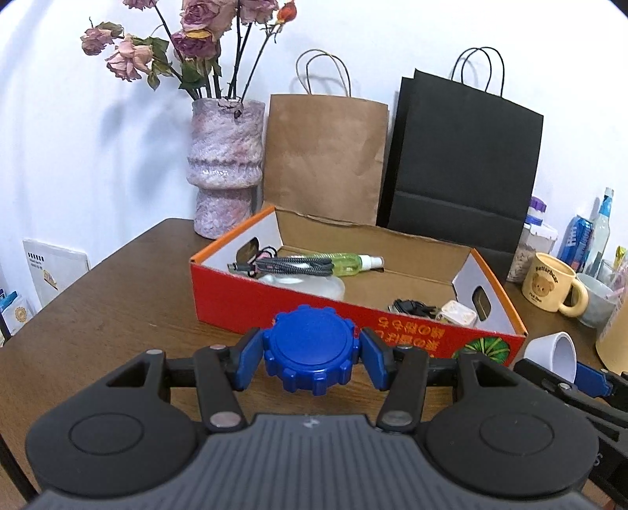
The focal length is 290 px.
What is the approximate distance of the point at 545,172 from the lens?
472 mm

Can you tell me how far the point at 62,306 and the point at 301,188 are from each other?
1.356 ft

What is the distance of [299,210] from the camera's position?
504 mm

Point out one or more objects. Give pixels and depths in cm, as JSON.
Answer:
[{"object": "red cardboard box", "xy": [275, 300], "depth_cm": 25.2}, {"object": "white charger", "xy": [457, 314], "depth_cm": 30.3}, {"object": "black bag", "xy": [463, 169], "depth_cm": 40.3}, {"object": "green spray bottle", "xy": [349, 261], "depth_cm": 41.7}, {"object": "brown paper bag", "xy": [326, 157], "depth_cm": 46.4}, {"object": "blue ribbed cap", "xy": [308, 345], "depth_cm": 14.0}]

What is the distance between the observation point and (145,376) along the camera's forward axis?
0.08 metres

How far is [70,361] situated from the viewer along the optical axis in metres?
0.20

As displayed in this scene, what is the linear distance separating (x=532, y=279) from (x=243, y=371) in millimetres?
522

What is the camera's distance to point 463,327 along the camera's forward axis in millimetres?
219

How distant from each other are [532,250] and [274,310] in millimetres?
495

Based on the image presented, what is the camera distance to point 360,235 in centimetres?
44.6

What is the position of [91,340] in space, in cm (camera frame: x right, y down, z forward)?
(-22.8, 8.1, 23.2)

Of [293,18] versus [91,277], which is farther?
[91,277]

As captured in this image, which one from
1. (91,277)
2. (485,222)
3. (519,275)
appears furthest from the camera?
(519,275)

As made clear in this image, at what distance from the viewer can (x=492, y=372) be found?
8.0 cm

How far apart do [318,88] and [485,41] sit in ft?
1.20

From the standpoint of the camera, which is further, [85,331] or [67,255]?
[67,255]

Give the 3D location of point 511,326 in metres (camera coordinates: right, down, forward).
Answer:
(0.199, 0.065, 0.238)

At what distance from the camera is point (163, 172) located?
56.8 centimetres
